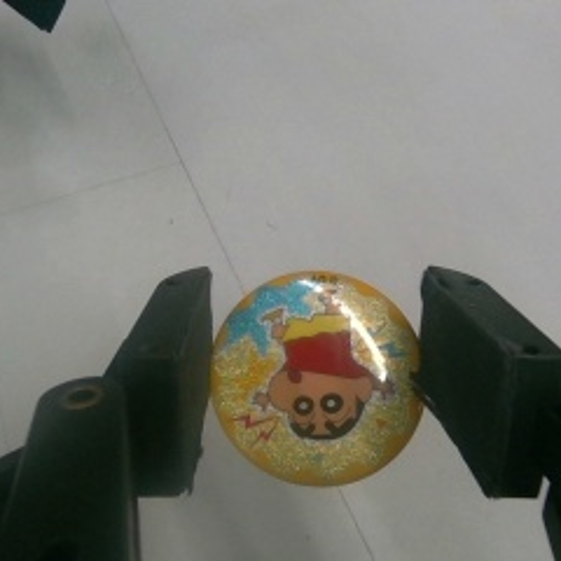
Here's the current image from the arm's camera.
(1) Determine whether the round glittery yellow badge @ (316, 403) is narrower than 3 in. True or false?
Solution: true
